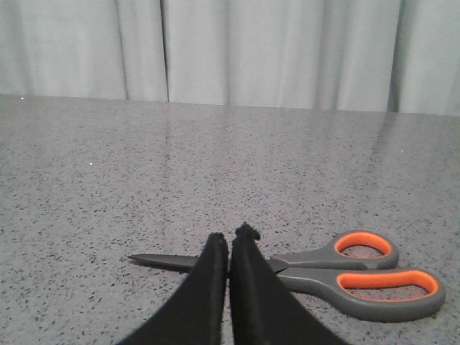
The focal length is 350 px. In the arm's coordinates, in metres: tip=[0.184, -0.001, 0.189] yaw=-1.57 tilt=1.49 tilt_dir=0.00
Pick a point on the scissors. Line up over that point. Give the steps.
Scissors: at (323, 277)
Going straight down, the gripper lands: below the picture
Gap right in the picture ≈ 0.064 m
Gap up in the picture ≈ 0.080 m
Picture right, in the arm's axes = (cos(yaw), sin(yaw)) = (cos(-1.57), sin(-1.57)) = (0.001, -1.000)
Picture up, in the arm's axes = (-sin(yaw), cos(yaw)) = (1.000, 0.001)
Move = gap right × picture right + gap up × picture up = 0.064 × (0.001, -1.000) + 0.080 × (1.000, 0.001) = (0.080, -0.064) m
New position = tip + move = (0.184, -0.001) + (0.080, -0.064) = (0.264, -0.065) m
Length of the move = √(0.080² + (-0.064)²) = 0.102 m
Lined up to begin with (within 0.02 m)? 0.102 ≥ 0.02, so no
